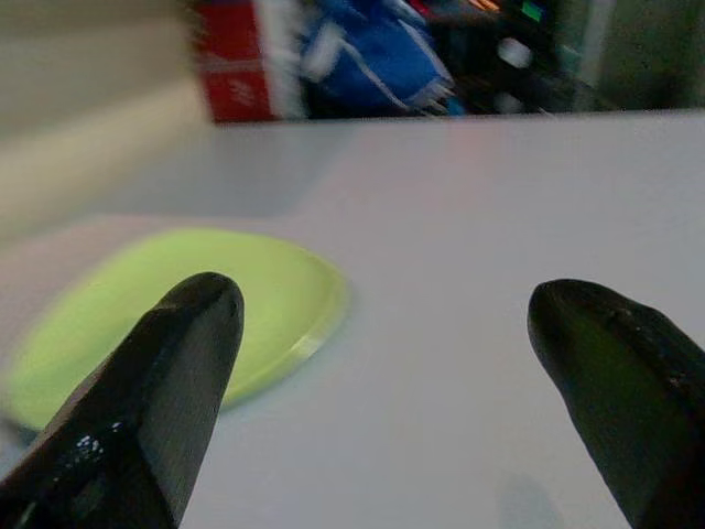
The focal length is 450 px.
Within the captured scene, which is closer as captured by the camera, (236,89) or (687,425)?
(687,425)

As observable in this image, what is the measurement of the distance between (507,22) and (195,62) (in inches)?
24.32

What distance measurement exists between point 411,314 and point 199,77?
751mm

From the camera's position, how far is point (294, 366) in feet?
0.80

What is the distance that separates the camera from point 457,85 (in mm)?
903

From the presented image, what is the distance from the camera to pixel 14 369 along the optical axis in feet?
0.87

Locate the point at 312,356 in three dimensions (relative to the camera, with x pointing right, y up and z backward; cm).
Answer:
(-2.3, -5.4, -24.8)

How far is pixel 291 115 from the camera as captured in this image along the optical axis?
83.4 centimetres

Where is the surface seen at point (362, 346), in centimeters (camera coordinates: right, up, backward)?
(0.6, -4.9, -25.2)

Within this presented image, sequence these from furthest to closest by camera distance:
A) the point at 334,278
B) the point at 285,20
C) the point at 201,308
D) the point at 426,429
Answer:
1. the point at 285,20
2. the point at 334,278
3. the point at 426,429
4. the point at 201,308

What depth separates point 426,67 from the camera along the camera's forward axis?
0.79 m

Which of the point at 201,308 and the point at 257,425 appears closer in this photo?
the point at 201,308

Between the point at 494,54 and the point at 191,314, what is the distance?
0.99 m

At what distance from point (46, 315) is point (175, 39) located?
0.65m

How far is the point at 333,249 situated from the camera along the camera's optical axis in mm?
358

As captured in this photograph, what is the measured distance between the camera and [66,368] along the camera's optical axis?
0.869ft

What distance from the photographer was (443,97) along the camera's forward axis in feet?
2.70

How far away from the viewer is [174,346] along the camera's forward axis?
69mm

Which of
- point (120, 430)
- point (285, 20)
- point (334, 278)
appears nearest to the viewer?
point (120, 430)

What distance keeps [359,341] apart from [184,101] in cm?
71.7

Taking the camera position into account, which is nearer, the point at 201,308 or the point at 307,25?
the point at 201,308

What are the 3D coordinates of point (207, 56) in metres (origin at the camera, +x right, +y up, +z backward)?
(-0.269, 0.374, -0.820)
